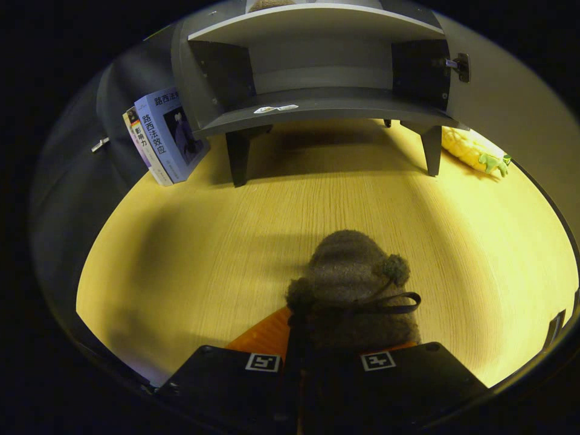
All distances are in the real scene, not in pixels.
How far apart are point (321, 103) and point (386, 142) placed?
8.49 inches

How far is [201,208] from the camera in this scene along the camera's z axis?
299 millimetres

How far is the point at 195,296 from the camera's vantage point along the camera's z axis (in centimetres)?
19.3

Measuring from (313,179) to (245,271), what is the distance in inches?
7.20

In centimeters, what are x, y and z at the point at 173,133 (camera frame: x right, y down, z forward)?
(-26.0, -20.7, 33.5)

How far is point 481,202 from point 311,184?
28.6 centimetres

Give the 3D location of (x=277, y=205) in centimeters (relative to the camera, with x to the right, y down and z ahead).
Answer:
(-1.8, -1.9, 27.1)

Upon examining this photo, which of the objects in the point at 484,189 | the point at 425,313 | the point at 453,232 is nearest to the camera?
the point at 425,313

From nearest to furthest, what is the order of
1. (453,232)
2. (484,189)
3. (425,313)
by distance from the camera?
1. (425,313)
2. (453,232)
3. (484,189)

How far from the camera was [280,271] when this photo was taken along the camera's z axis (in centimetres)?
20.0

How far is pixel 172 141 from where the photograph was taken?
339 mm

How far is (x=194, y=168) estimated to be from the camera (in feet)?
1.386

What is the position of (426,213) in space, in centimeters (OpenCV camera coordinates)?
(17.6, -0.8, 21.3)

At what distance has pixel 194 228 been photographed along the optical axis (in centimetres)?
26.9

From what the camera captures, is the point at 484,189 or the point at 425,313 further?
the point at 484,189

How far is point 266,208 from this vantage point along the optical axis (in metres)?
0.270

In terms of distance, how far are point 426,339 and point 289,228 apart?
0.206 metres

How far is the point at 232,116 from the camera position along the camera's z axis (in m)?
0.240

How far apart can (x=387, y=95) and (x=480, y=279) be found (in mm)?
368

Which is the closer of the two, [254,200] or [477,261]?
[477,261]

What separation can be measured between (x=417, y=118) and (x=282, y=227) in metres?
0.234

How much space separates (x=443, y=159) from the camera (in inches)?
11.64
